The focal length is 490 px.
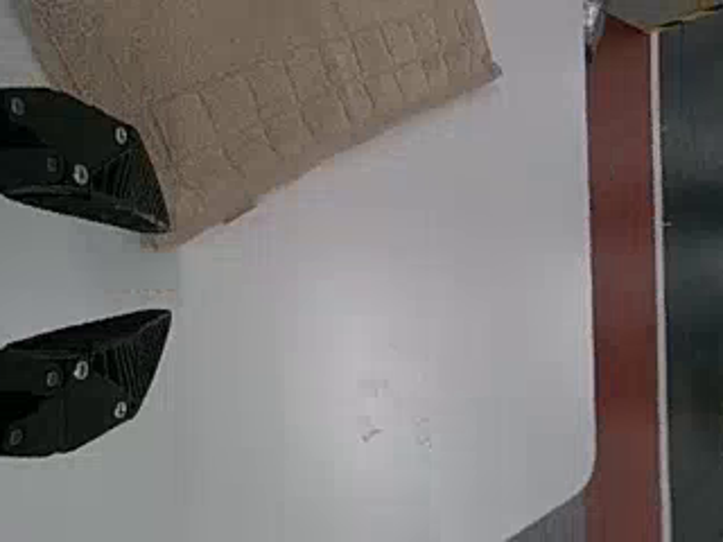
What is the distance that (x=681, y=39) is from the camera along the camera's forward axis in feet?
9.623

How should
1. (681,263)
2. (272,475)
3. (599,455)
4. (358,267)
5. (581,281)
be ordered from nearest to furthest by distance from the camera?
(272,475)
(358,267)
(581,281)
(599,455)
(681,263)

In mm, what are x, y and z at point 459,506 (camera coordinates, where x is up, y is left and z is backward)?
(-191, -79, -401)

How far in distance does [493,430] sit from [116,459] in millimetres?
308

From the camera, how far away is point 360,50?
1.104 feet

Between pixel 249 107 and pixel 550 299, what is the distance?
1.119 feet

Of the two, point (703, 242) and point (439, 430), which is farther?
point (703, 242)

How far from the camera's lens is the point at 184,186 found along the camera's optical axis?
26.0cm

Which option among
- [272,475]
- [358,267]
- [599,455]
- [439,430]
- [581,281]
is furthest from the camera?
[599,455]

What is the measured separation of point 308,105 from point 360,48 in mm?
64

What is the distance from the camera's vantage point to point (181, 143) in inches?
10.19

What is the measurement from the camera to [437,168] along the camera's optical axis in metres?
0.386

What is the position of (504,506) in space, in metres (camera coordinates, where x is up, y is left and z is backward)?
(-0.209, -0.126, -0.440)

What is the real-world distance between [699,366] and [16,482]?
3.709 metres

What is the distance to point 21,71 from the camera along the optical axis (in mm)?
215

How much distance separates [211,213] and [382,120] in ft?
0.480

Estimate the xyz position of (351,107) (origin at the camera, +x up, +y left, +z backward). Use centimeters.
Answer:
(11.1, 0.7, -33.2)

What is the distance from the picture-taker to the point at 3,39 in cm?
21.0

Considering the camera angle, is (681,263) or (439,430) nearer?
(439,430)

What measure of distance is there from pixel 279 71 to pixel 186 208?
0.345ft

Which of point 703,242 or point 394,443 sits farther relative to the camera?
point 703,242

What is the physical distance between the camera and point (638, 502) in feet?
8.366

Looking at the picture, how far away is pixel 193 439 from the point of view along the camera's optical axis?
0.860 ft
